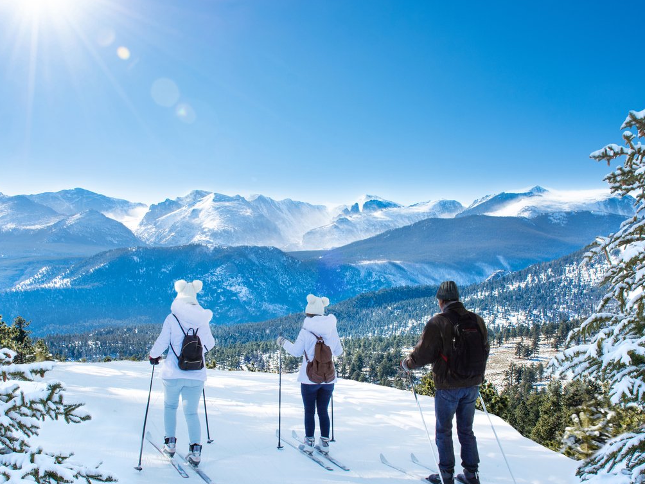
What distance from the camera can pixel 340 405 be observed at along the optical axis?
12502 mm

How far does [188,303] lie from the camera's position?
7358 millimetres

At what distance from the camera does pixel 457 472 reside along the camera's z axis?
7534 mm

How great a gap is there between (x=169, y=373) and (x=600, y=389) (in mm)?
8016

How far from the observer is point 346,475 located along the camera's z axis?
725 centimetres

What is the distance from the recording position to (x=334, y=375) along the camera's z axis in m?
7.88

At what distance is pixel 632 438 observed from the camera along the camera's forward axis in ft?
16.2

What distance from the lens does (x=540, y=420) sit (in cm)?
4664

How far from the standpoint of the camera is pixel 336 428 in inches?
399

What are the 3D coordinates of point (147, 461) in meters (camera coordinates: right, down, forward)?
(-2.78, 3.49, 7.34)

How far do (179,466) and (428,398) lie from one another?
9.53m

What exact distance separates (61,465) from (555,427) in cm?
4533

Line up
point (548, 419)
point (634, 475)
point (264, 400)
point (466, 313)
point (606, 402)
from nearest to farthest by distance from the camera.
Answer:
point (634, 475)
point (606, 402)
point (466, 313)
point (264, 400)
point (548, 419)

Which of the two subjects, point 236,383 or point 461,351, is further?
point 236,383

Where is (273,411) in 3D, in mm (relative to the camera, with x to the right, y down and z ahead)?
(-1207, 4198, 11501)

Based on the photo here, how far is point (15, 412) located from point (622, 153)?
22.5ft

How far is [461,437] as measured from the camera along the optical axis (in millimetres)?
6727

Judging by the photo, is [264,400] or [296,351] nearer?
[296,351]

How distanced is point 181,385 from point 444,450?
13.2ft

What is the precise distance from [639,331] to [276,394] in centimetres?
1045

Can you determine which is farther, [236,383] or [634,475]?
[236,383]

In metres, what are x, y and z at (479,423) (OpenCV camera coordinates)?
(3.63, 4.21, 10.74)

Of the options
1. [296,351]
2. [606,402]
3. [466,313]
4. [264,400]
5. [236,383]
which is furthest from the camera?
[236,383]
